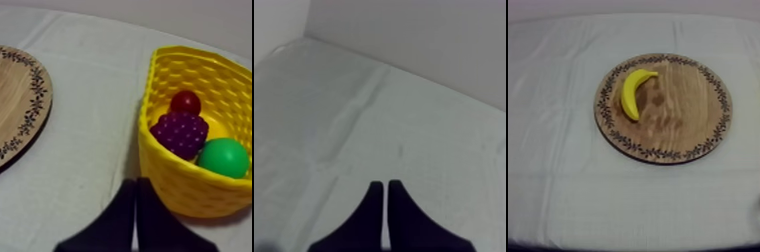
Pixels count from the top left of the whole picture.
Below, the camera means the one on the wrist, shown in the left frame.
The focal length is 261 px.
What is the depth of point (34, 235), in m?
0.24
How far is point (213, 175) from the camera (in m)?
0.21
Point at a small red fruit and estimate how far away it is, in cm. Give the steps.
Position in the image: (185, 102)
Edge pixels: (171, 99), (200, 103)
Size in pixels = √((200 − 171)² + (103 − 99)²) = 29 px
Real size ≈ 4.4 cm
Depth = focal length × real size ÷ size in pixels = 261 × 4.4 ÷ 29 = 39.6 cm
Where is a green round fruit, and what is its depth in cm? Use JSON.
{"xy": [223, 157], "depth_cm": 30.9}
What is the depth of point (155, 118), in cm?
38.8
